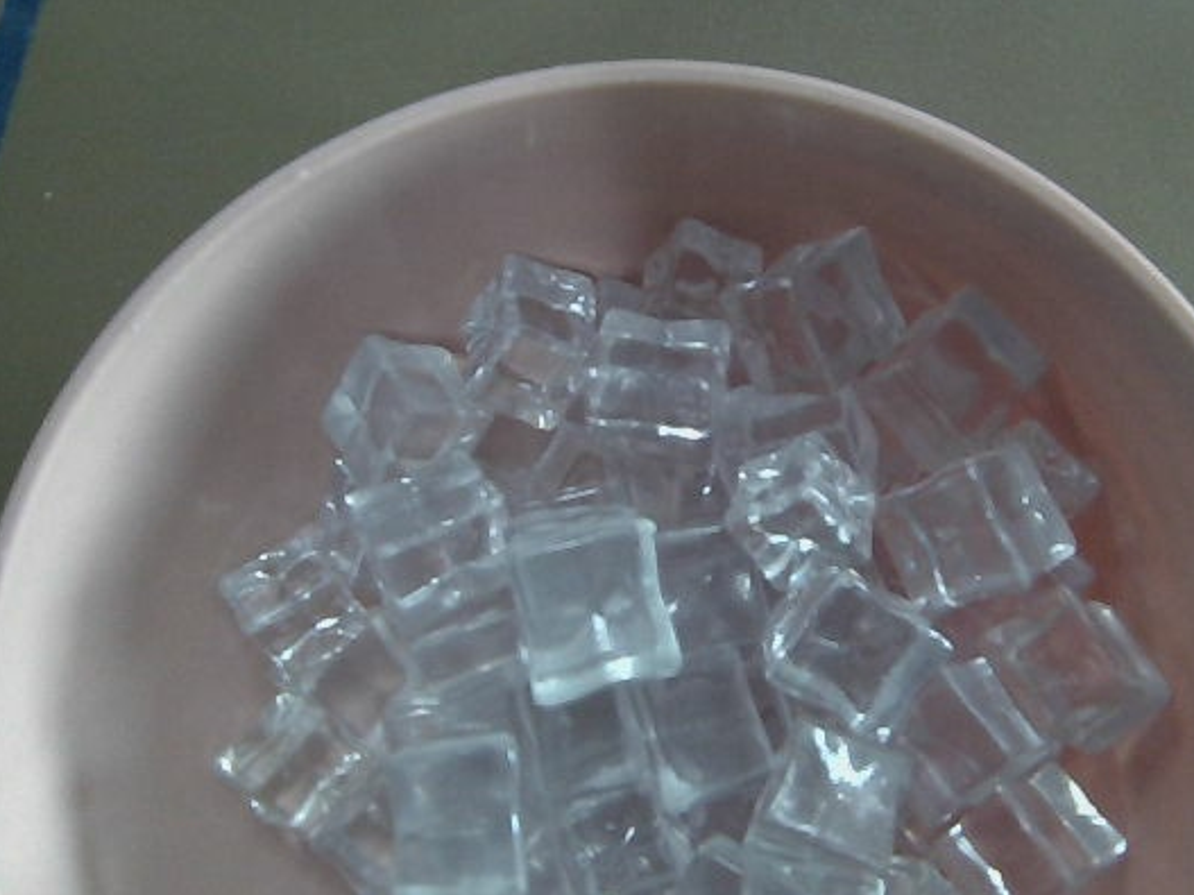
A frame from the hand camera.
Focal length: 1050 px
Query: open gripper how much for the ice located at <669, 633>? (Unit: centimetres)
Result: 2.6 centimetres
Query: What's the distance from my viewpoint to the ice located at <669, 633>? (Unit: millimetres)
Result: 186 millimetres
